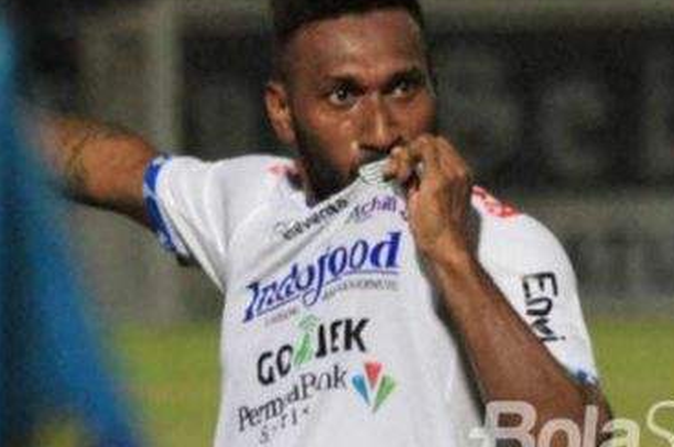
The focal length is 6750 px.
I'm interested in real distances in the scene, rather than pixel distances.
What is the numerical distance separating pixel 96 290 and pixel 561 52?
47.6 m

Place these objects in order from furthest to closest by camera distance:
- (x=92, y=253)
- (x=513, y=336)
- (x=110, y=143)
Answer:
(x=92, y=253) > (x=110, y=143) > (x=513, y=336)

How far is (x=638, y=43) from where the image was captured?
2081 inches

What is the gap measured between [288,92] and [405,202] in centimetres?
38

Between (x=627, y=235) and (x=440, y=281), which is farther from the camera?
(x=627, y=235)

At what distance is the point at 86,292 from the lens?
5030mm

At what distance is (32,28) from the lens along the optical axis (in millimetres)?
59992

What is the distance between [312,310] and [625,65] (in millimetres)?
44637

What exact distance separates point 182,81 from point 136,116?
1.88ft

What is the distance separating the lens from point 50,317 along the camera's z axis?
16.5 feet

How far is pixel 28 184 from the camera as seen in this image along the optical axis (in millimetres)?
5035

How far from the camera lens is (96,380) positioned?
16.7 feet

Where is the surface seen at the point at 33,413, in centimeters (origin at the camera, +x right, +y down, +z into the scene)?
(-23, 14, 504)

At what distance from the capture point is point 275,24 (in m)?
8.46

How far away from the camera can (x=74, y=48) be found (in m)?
57.3

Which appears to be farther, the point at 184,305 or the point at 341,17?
the point at 184,305

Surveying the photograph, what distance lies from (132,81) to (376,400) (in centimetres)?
4577

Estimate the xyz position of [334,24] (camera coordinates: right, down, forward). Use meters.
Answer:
(0.00, -0.24, 8.25)

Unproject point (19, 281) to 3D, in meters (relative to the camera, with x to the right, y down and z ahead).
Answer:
(-0.23, 0.04, 4.98)

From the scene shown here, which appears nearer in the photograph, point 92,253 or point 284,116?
point 284,116

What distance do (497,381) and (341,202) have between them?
2.10 feet

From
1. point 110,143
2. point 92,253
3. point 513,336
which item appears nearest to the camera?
point 513,336

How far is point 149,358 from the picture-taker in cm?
4289
